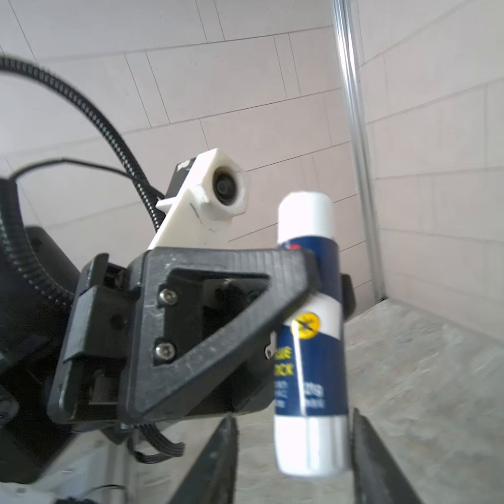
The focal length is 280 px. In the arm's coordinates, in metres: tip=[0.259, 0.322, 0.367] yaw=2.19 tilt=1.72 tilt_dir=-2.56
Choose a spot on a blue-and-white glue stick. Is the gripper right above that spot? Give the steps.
Blue-and-white glue stick: at (310, 332)
Going straight down, the gripper lands at: (289, 434)
Error right in the picture ~ 0.014 m
Error up in the picture ~ 0.009 m
Picture right, in the arm's axes = (cos(yaw), sin(yaw)) = (cos(2.19), sin(2.19)) = (-0.580, 0.814)
Picture up, in the arm's axes = (-sin(yaw), cos(yaw)) = (-0.814, -0.580)
Move = error right * picture right + error up * picture up = 0.014 * (-0.580, 0.814) + 0.009 * (-0.814, -0.580) = (-0.015, 0.006) m
Goal = tip + move = (0.259, 0.322) + (-0.015, 0.006) = (0.244, 0.328) m
Distance to move = sqrt((-0.015)**2 + 0.006**2) = 0.016 m
Lined up (within 0.02 m)? 0.016 < 0.02, so yes
